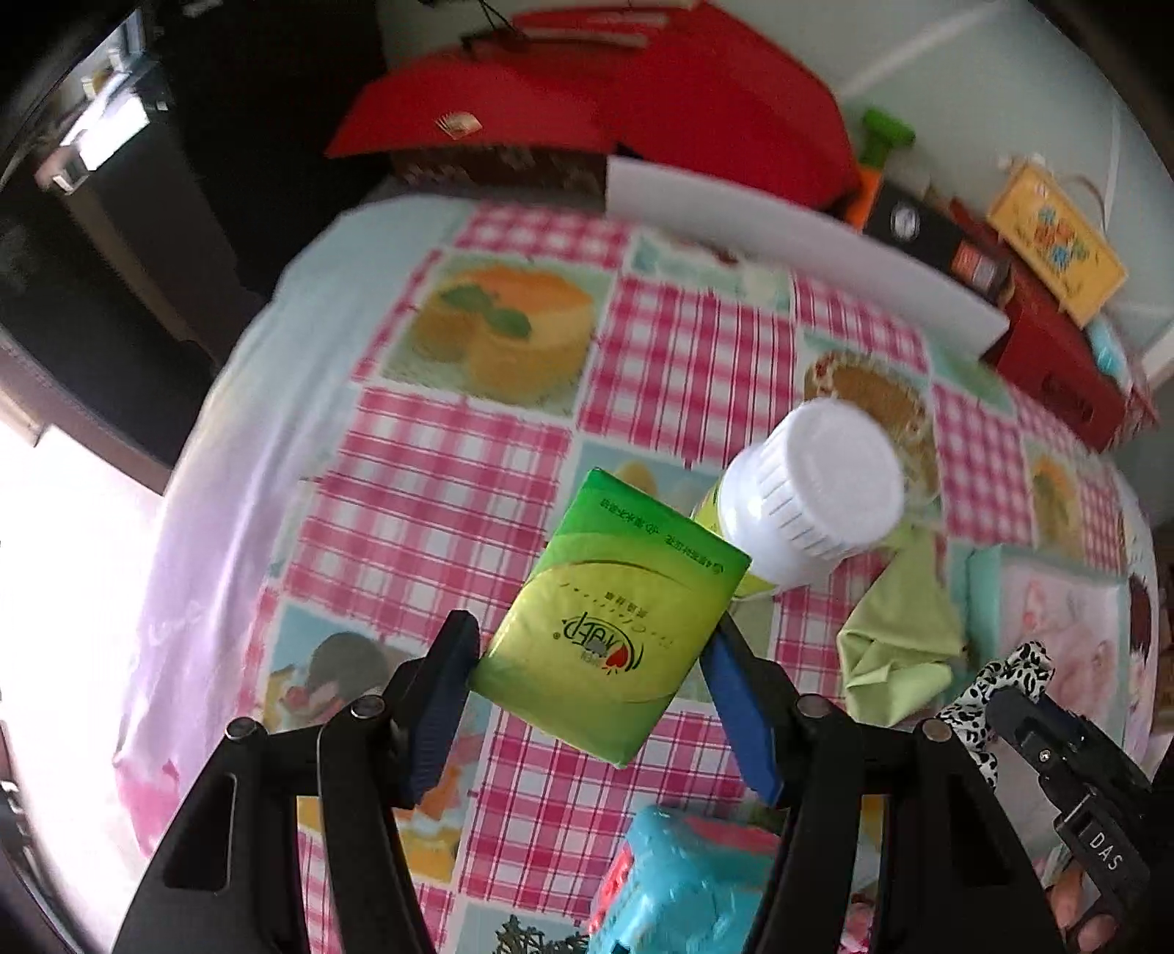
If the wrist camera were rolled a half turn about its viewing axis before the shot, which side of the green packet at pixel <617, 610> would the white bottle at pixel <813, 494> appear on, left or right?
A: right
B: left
B
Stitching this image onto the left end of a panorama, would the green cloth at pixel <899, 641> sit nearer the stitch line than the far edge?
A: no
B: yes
B
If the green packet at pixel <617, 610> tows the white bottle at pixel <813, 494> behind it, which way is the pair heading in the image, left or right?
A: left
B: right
A
